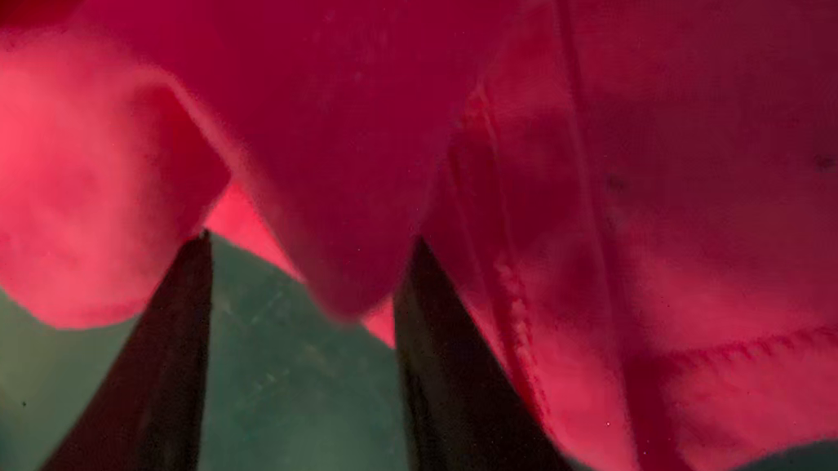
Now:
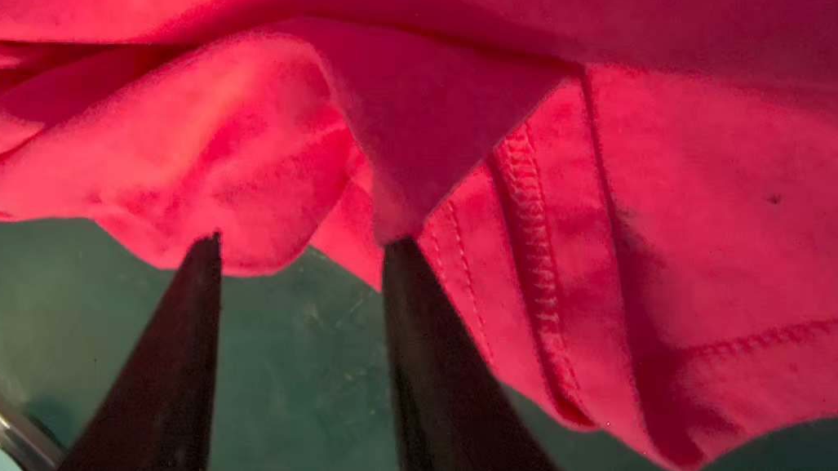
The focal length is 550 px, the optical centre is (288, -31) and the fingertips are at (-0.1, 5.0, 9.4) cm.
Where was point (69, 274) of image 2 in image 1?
out of view
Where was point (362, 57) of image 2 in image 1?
[249, 5]
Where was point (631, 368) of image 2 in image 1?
[620, 387]
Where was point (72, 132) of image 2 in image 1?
out of view
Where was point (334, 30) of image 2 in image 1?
out of view
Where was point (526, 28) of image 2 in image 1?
out of view
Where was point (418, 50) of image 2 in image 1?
out of view
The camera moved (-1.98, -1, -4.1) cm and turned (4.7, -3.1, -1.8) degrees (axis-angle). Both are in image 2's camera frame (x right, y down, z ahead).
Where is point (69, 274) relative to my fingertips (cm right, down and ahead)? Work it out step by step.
Match in image 1: out of view, so can't triangulate
Depth ≈ 23.9 cm
Right of the camera ≈ -9.5 cm
Down from the camera ≈ 12.5 cm
From the fingertips = (right, down, depth) - fingertips = (-9.5, 12.5, 23.9) - (-0.1, 5.0, 9.4) = (-9.4, 7.5, 14.5) cm
Would closing now pinch that exact spot? no
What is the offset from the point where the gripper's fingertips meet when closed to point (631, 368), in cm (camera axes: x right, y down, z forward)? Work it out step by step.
Match in image 1: (620, 387)
Lens distortion: small
Corrected for the turn = (620, 387) rotated by (-4.7, 3.1, 1.8) degrees = (673, 493)
Shift in y = 493 - 368 = 125 px
Pixels from centre = 493 - (-31) = 524 px
Depth = (focal length · move down - pixels from centre · move ahead) / shift = (550 · (-1) - 524 · (-4.1)) / 125 = (-550 - (-2148.4)) / 125 = 1598.4 / 125 = 12.8 cm
Right of the camera ≈ 8.0 cm
Down from the camera ≈ 8.7 cm
From the fingertips = (right, down, depth) - fingertips = (8.0, 8.7, 12.8) - (-0.1, 5.0, 9.4) = (8.1, 3.7, 3.4) cm
Would closing now pinch that exact spot? no
